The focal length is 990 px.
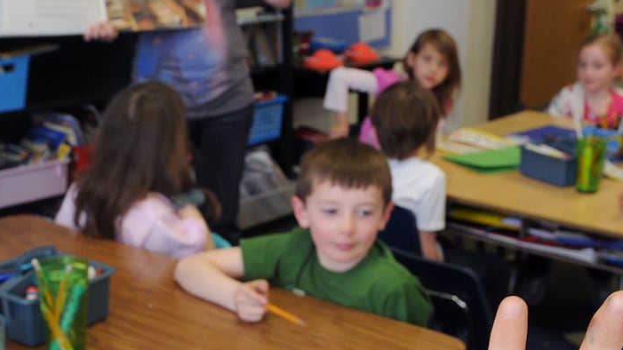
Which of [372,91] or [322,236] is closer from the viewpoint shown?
[322,236]

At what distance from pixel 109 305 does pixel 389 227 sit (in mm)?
892

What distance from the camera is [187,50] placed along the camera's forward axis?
3.27 m

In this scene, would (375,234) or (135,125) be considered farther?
(135,125)

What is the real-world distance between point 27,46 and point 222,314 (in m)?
2.28

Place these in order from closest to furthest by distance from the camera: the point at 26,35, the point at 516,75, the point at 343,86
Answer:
the point at 26,35, the point at 343,86, the point at 516,75

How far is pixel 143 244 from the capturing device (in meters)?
2.27

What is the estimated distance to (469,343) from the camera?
2.10m

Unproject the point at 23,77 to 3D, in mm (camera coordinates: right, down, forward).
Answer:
(-1052, -355, 3622)

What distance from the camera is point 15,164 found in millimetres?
3744

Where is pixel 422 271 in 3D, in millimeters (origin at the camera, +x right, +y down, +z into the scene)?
(229, 199, 2056)

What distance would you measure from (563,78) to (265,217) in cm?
288

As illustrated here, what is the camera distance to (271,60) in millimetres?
4690

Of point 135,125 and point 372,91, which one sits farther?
point 372,91

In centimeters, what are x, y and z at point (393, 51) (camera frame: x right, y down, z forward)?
(48, -73, 584)

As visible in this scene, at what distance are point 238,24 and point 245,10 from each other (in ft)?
2.09

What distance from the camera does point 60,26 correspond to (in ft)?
10.6

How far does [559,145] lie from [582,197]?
35 centimetres

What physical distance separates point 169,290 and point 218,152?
1.51 metres

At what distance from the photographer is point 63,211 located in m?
2.45

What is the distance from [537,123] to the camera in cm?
389

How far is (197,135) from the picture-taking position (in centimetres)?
335

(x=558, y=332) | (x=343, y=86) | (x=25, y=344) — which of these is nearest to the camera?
(x=25, y=344)
